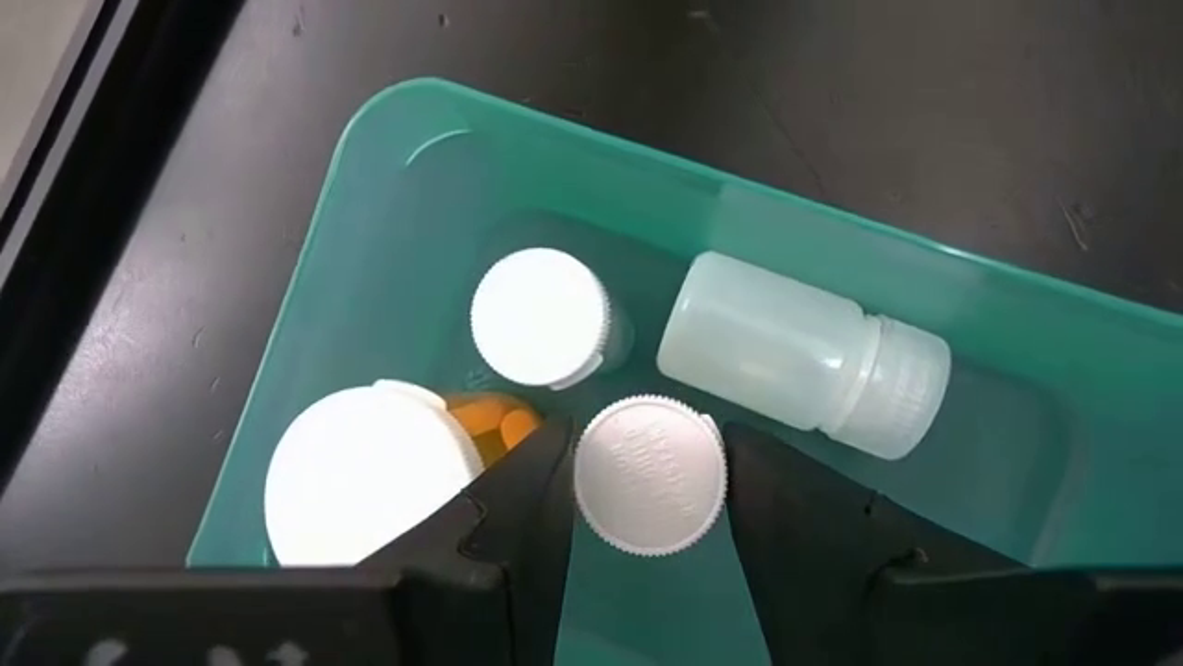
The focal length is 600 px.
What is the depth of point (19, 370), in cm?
20.4
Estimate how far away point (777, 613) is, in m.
0.08
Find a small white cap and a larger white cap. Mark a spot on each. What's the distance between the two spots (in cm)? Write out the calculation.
Small white cap: pixel (651, 463), depth ~ 9.9 cm
Larger white cap: pixel (540, 302), depth ~ 11.0 cm
Difference in the image plane ~ 3.3 cm
Depth difference = 11.0 - 9.9 = 1.1 cm
Straight-line distance = sqrt(difference in the image plane**2 + depth difference**2) = sqrt(3.3**2 + 1.1**2) = 3.5 cm
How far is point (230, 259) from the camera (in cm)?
19.5
